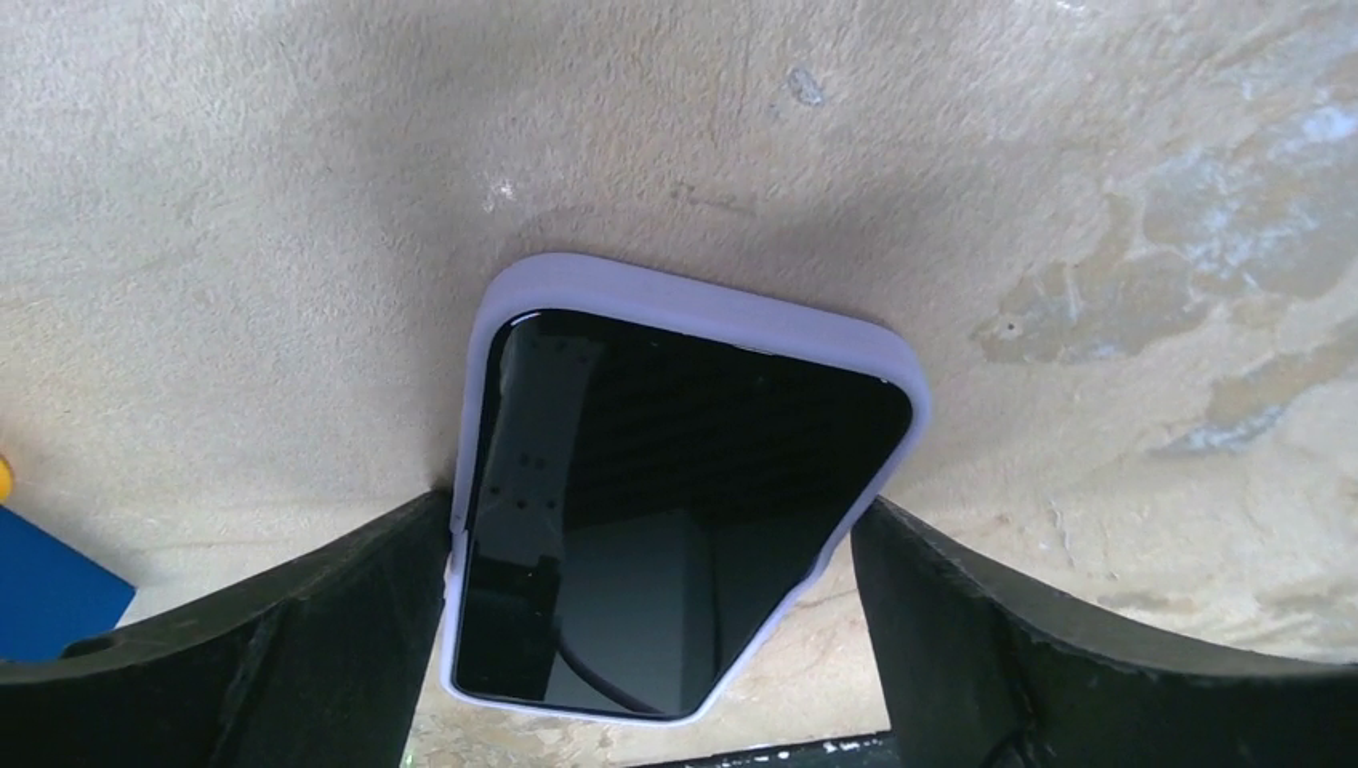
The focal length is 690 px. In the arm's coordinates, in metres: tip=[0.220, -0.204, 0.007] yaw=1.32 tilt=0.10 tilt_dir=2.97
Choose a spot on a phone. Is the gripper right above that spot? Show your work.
Phone: at (695, 415)
Spot straight below the gripper: (652, 502)
Gap right in the image ~ 0.009 m
Gap up in the image ~ 0.037 m
Image right, in the arm's axes = (cos(yaw), sin(yaw)) = (cos(1.32), sin(1.32)) = (0.248, 0.969)
Image up, in the arm's axes = (-sin(yaw), cos(yaw)) = (-0.969, 0.248)
Move = gap right * image right + gap up * image up = 0.009 * (0.248, 0.969) + 0.037 * (-0.969, 0.248) = (-0.034, 0.018) m
Goal = tip + move = (0.220, -0.204) + (-0.034, 0.018) = (0.186, -0.186) m
Distance to move = sqrt((-0.034)**2 + 0.018**2) = 0.038 m
Lined up (within 0.02 m)? 0.038 >= 0.02, so no
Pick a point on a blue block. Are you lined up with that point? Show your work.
Blue block: at (63, 599)
Spot straight below the gripper: (652, 502)
Gap right in the image ~ -0.133 m
Gap up in the image ~ -0.023 m
Image right, in the arm's axes = (cos(yaw), sin(yaw)) = (cos(1.32), sin(1.32)) = (0.248, 0.969)
Image up, in the arm's axes = (-sin(yaw), cos(yaw)) = (-0.969, 0.248)
Move = gap right * image right + gap up * image up = -0.133 * (0.248, 0.969) + (-0.023) * (-0.969, 0.248) = (-0.011, -0.135) m
Goal = tip + move = (0.220, -0.204) + (-0.011, -0.135) = (0.209, -0.339) m
Distance to move = sqrt((-0.011)**2 + (-0.135)**2) = 0.135 m
Lined up (within 0.02 m)? 0.135 >= 0.02, so no
